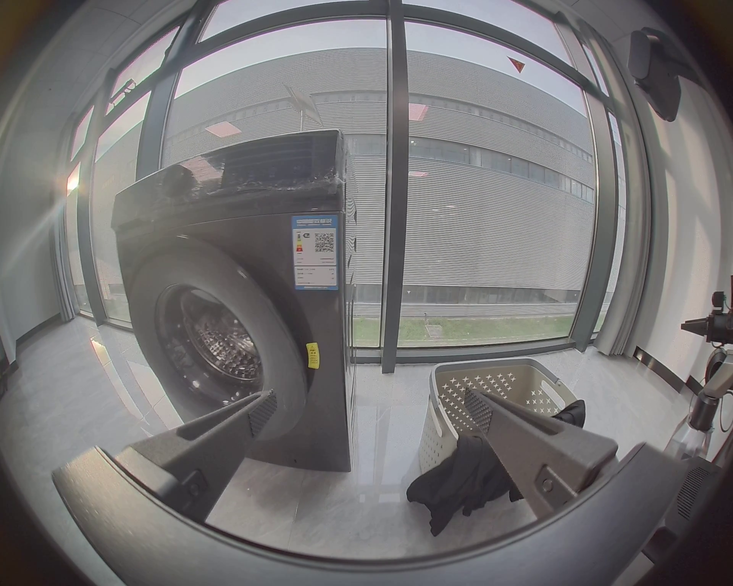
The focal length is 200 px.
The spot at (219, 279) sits 26.8 centimetres from the camera.
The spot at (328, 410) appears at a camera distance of 37.8 centimetres.
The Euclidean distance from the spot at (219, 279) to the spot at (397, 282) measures 66.3 centimetres.
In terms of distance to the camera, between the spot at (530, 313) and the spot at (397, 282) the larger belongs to the spot at (530, 313).
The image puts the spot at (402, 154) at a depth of 66.3 centimetres.
